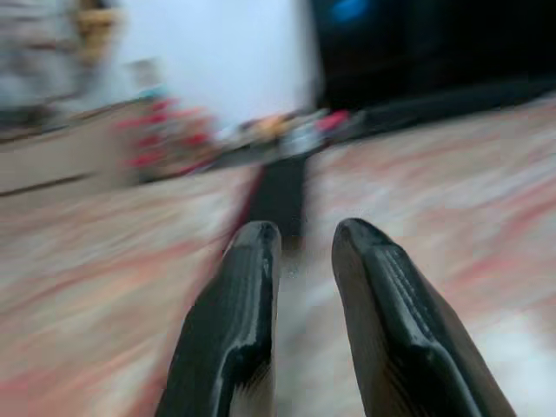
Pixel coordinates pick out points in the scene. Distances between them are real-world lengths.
direct distance the spot at (476,219)–the spot at (554,358): 208 millimeters.
nearest to cam (the spot at (437,226)|the spot at (546,239)): The spot at (546,239).
closer to camera (the spot at (554,358) vs the spot at (410,220)): The spot at (554,358).
depth difference (the spot at (390,208) farther than the spot at (476,219)): 74 millimeters.
